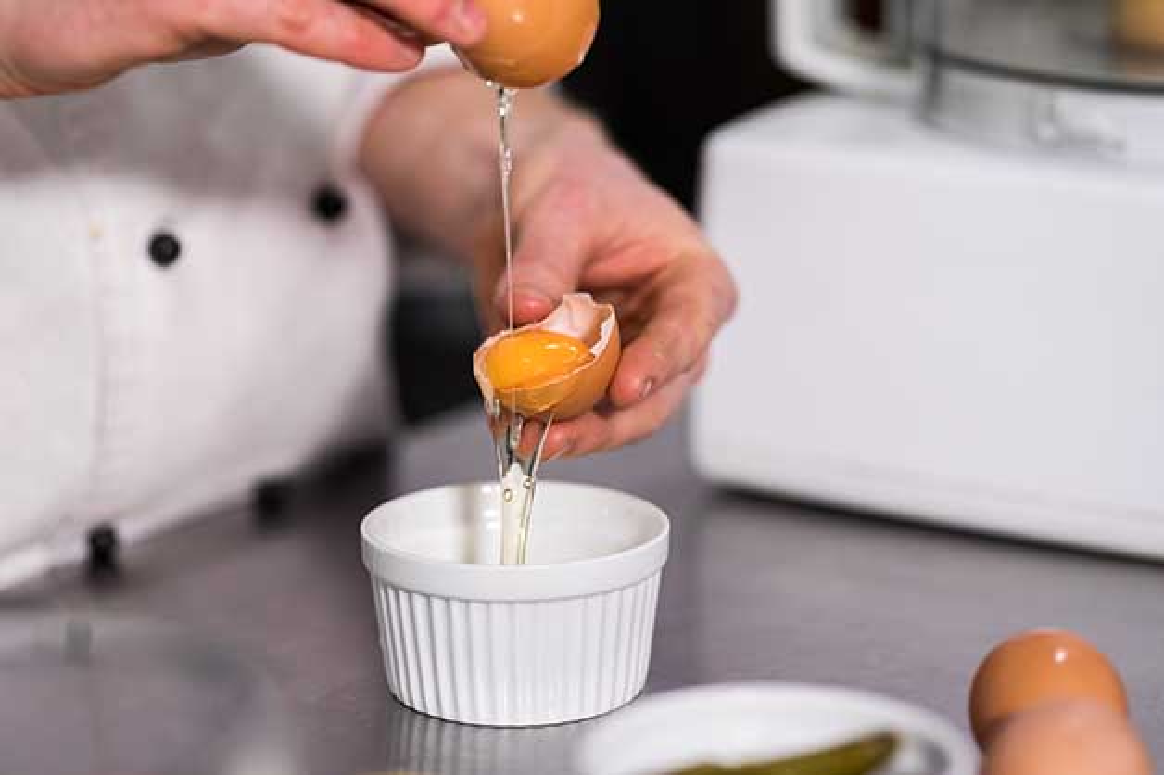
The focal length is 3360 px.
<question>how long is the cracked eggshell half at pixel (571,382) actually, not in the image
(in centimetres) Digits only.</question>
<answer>4.8</answer>
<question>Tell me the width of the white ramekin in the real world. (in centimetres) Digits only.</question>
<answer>8.6</answer>
